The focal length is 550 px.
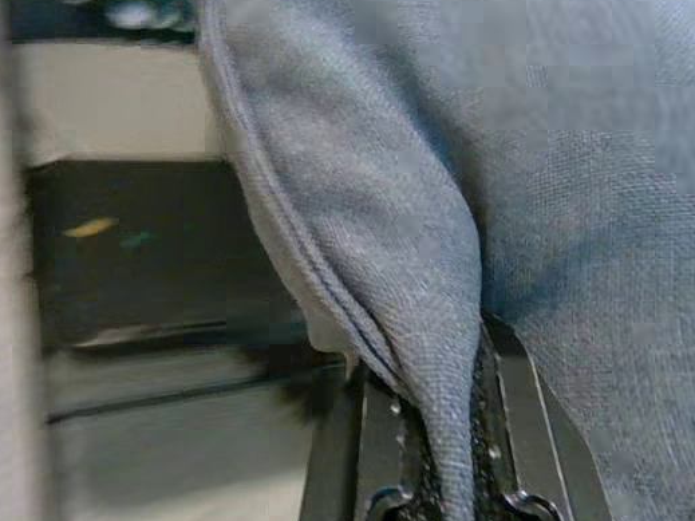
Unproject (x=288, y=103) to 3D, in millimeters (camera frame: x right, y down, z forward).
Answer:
(-12, -32, 112)

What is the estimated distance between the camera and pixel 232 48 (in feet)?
0.405

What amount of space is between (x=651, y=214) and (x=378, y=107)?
0.055 metres

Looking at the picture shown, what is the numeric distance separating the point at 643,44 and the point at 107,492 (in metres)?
0.952

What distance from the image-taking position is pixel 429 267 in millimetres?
88

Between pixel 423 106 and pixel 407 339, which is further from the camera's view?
pixel 423 106

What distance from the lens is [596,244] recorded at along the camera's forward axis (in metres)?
0.101

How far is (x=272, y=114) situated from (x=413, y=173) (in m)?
0.034

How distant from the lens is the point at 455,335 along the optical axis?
80 mm

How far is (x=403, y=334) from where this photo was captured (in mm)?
79

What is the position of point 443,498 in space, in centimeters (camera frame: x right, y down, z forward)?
(1.2, 2.9, 6.8)

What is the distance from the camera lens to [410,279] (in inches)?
3.38

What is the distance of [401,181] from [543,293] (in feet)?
0.115

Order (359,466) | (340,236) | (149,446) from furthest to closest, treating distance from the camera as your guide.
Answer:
(149,446)
(340,236)
(359,466)

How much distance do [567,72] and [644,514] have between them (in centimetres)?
8.2

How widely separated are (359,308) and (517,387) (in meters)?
0.026

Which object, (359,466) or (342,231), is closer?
(359,466)

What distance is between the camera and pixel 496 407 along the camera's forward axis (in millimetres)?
77

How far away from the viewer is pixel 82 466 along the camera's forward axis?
881 mm

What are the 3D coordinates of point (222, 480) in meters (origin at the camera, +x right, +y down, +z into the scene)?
(-0.201, 0.356, 0.909)

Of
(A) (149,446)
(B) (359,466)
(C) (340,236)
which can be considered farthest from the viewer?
(A) (149,446)

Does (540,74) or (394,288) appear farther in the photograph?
(540,74)

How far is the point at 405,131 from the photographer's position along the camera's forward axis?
0.105 m
